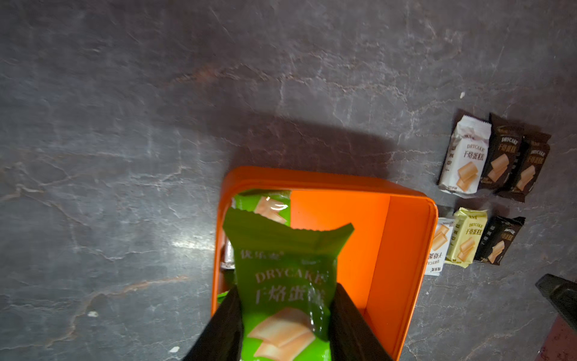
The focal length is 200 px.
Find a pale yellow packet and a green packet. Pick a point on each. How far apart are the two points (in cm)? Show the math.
Pale yellow packet: pixel (469, 220), depth ≈ 26.0 cm
Green packet: pixel (285, 258), depth ≈ 8.0 cm
Offset in the image plane ≈ 23.7 cm
Depth offset = 26.0 - 8.0 = 18.0 cm
Distance = √(offset in the image plane² + depth offset²) = √(23.7² + 18.0²) = 29.8 cm
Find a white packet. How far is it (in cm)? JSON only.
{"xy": [465, 158], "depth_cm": 23.4}
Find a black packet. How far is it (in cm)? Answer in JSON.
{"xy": [502, 228], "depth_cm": 27.8}
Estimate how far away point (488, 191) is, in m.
0.282
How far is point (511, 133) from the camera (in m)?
0.247
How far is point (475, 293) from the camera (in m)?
0.325
